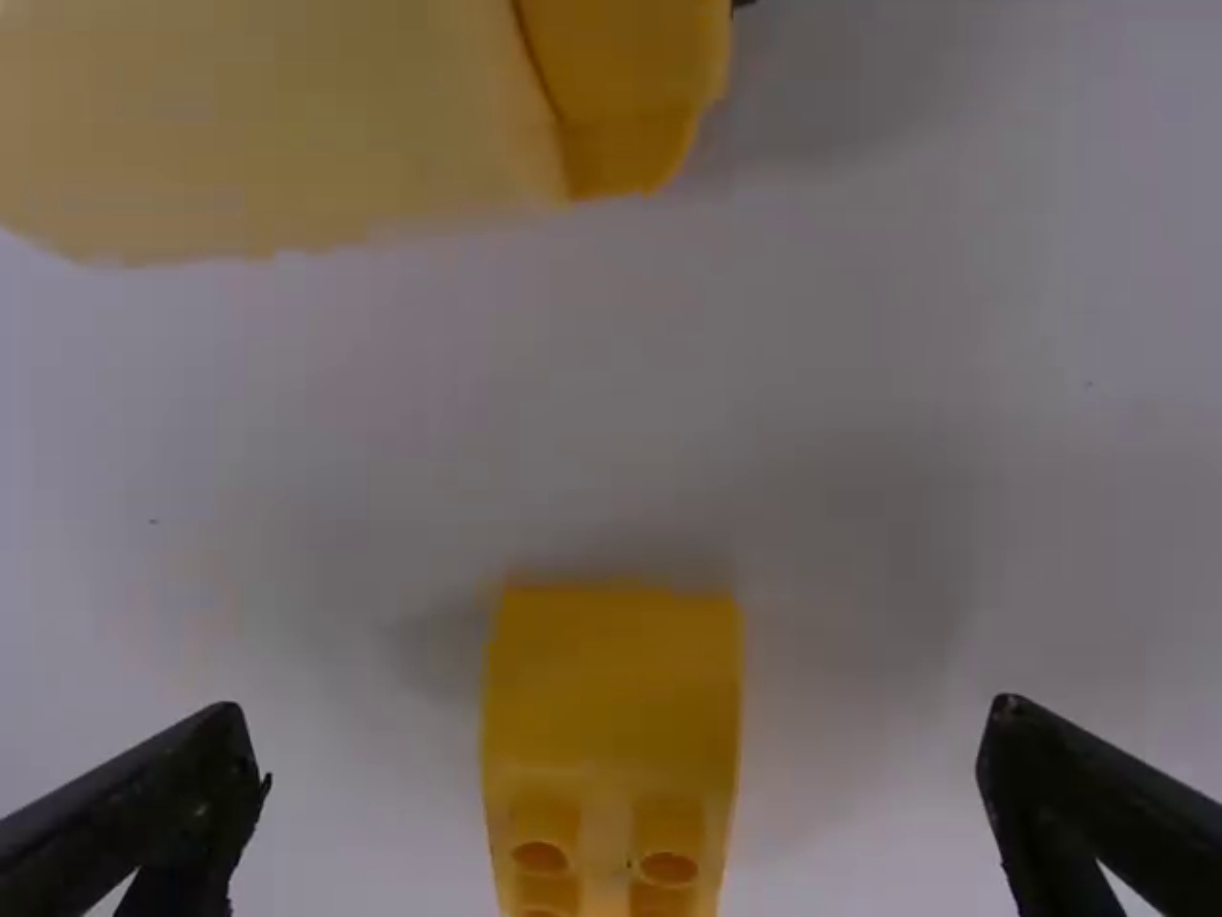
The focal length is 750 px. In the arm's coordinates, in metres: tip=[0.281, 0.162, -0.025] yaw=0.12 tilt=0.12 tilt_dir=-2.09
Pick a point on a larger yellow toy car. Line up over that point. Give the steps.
Larger yellow toy car: at (308, 125)
Where the gripper would land: (618, 742)
Offset right in the picture ≈ -0.015 m
Offset up in the picture ≈ 0.074 m
Picture right, in the arm's axes = (cos(yaw), sin(yaw)) = (cos(0.12), sin(0.12)) = (0.993, 0.120)
Picture up, in the arm's axes = (-sin(yaw), cos(yaw)) = (-0.120, 0.993)
Move = offset right · picture right + offset up · picture up = -0.015 · (0.993, 0.120) + 0.074 · (-0.120, 0.993) = (-0.024, 0.072) m
New position = tip + move = (0.281, 0.162) + (-0.024, 0.072) = (0.257, 0.234) m
Distance to move = √((-0.024)² + 0.072²) = 0.076 m
Already lined up (within 0.02 m)? 0.076 ≥ 0.02, so no
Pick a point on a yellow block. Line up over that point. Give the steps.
Yellow block: at (611, 698)
Where the gripper would land: (618, 742)
Offset right in the picture ≈ 0.000 m
Offset up in the picture ≈ 0.014 m
Picture right, in the arm's axes = (cos(yaw), sin(yaw)) = (cos(0.12), sin(0.12)) = (0.993, 0.120)
Picture up, in the arm's axes = (-sin(yaw), cos(yaw)) = (-0.120, 0.993)
Move = offset right · picture right + offset up · picture up = 0.000 · (0.993, 0.120) + 0.014 · (-0.120, 0.993) = (-0.002, 0.014) m
New position = tip + move = (0.281, 0.162) + (-0.002, 0.014) = (0.279, 0.176) m
Distance to move = √((-0.002)² + 0.014²) = 0.014 m
Already lined up (within 0.02 m)? 0.014 < 0.02, so yes
